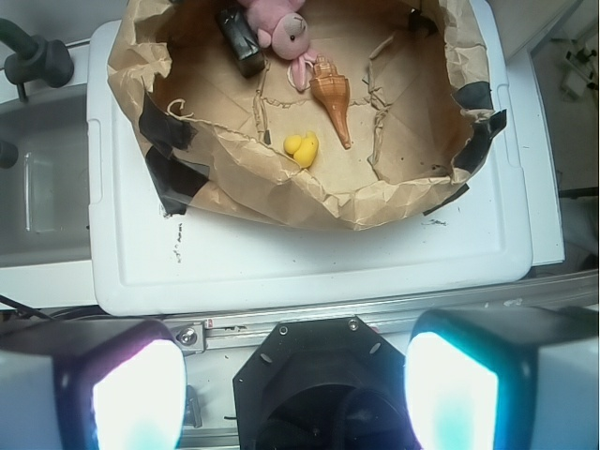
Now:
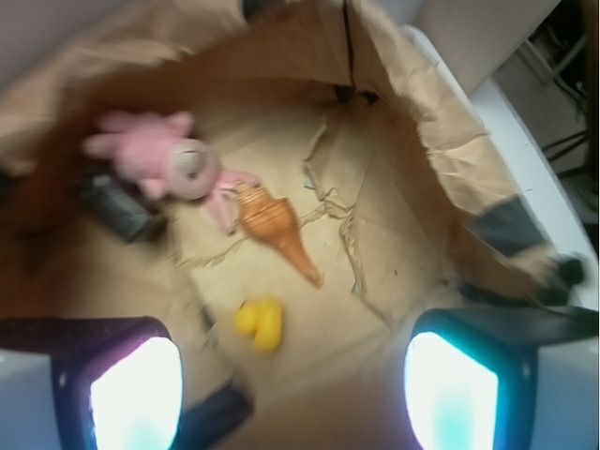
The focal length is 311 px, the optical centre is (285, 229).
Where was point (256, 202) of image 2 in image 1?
[327, 71]
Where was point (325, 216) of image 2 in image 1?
[369, 104]
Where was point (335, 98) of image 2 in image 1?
[406, 26]
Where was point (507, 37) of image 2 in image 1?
[537, 20]
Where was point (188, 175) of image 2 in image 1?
[290, 37]
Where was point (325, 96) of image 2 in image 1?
[400, 22]
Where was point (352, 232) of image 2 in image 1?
[383, 120]
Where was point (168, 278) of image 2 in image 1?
[249, 105]
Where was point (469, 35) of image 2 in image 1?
[516, 15]
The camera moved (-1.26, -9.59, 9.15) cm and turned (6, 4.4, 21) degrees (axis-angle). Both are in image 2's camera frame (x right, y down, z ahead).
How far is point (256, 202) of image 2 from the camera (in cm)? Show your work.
Match in image 1: (327, 71)
Lens distortion: small
Without the rotation = (327, 71) rotated by (-6, -4.4, -21) degrees = (251, 109)
Shift in y = 109 - 202 = -93 px
Pixels from centre = 109 - 229 = -120 px
Depth = (focal length * move down - pixels from centre * move ahead) / shift = (311 * (-9.59) - (-120) * 9.15) / (-93) = (-2982.49 - (-1098)) / (-93) = -1884.49 / (-93) = 20.3 cm
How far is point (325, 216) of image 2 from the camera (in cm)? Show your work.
Match in image 1: (369, 104)
Lens distortion: small
Without the rotation = (369, 104) rotated by (-6, -4.4, -21) degrees = (300, 125)
Shift in y = 125 - 216 = -91 px
Pixels from centre = 125 - 229 = -104 px
Depth = (focal length * move down - pixels from centre * move ahead) / shift = (311 * (-9.59) - (-104) * 9.15) / (-91) = (-2982.49 - (-951.6)) / (-91) = -2030.89 / (-91) = 22.3 cm
